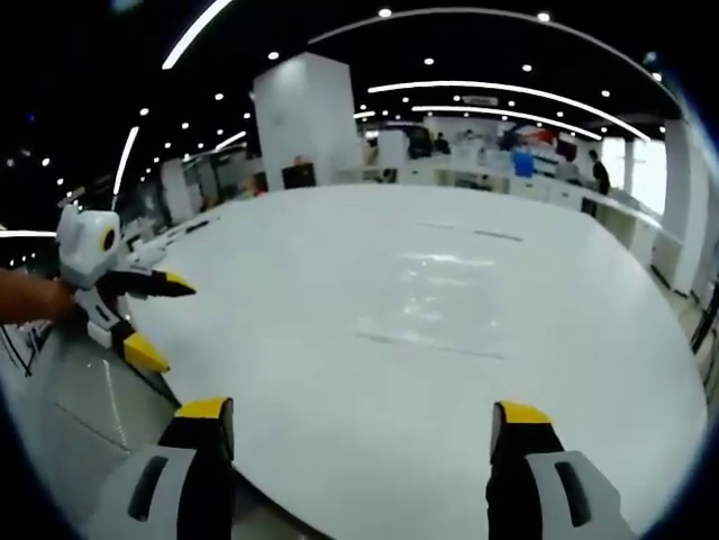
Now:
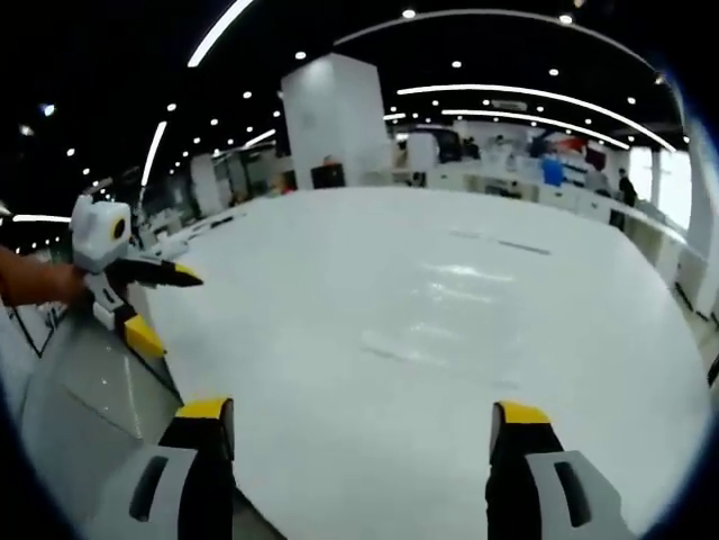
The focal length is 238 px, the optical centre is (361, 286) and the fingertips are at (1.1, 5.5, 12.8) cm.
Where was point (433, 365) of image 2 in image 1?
[422, 348]
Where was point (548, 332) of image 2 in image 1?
[527, 312]
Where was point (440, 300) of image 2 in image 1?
[422, 288]
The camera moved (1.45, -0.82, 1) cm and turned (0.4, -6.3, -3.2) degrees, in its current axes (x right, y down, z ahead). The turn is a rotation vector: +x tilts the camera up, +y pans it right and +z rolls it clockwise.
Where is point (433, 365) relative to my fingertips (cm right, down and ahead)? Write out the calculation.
Same point in image 1: (422, 348)
Lens distortion: too large to triangulate
Depth by eye ≈ 21.8 cm
Right of the camera ≈ 7.2 cm
Down from the camera ≈ 7.7 cm
From the fingertips = (right, down, depth) - fingertips = (7.2, 7.7, 21.8) - (1.1, 5.5, 12.8) = (6.1, 2.2, 9.0) cm
If I closed now, would that point be between the fingertips? no
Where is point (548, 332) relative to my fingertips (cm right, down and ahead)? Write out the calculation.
Same point in image 1: (527, 312)
Lens distortion: too large to triangulate
Depth by eye ≈ 22.0 cm
Right of the camera ≈ 22.9 cm
Down from the camera ≈ 5.5 cm
From the fingertips = (right, down, depth) - fingertips = (22.9, 5.5, 22.0) - (1.1, 5.5, 12.8) = (21.8, 0.0, 9.2) cm
If I closed now, would that point be between the fingertips? no
